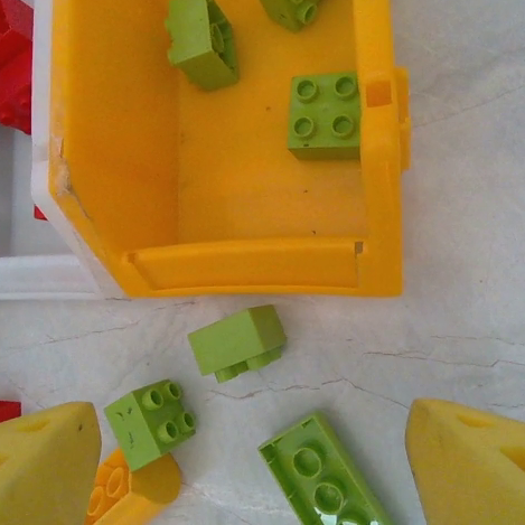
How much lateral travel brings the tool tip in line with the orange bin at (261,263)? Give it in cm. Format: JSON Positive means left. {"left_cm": -0.5}
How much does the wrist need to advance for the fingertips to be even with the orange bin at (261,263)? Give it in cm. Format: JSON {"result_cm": 8.3}
